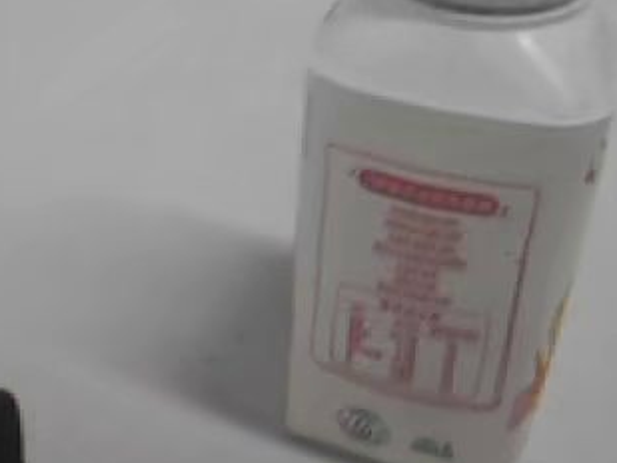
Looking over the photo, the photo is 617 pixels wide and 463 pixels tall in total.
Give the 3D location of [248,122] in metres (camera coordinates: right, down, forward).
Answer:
(-0.020, -0.037, 0.330)

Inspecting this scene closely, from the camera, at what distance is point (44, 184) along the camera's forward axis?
0.296 metres

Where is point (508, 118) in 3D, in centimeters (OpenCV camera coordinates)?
(3.4, -1.9, 16.5)

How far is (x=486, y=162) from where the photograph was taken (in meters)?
0.169

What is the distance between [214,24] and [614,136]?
0.516 ft

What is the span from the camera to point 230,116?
1.092ft

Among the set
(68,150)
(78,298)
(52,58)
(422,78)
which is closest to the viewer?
(422,78)

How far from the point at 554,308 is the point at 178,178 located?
14.5cm

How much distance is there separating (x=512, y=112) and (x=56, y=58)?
0.759 feet

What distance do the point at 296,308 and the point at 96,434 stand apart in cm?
5.6

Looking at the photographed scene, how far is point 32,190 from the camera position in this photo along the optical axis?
29.3 centimetres

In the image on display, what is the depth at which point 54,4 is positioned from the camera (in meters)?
0.387

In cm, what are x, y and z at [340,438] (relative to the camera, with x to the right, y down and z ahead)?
(0.7, 4.5, 22.0)

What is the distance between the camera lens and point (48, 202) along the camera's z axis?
289mm

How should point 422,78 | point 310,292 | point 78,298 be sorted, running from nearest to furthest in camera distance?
point 422,78, point 310,292, point 78,298

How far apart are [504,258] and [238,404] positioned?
83 millimetres

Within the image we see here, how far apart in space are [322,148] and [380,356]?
0.154 feet

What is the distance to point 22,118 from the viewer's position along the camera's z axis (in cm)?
32.3

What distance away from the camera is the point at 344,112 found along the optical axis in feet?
0.569

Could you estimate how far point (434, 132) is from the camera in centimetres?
16.9

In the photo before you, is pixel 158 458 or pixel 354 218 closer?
pixel 354 218

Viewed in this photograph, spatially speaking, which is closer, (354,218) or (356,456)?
(354,218)

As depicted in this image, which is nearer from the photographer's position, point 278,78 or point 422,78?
point 422,78
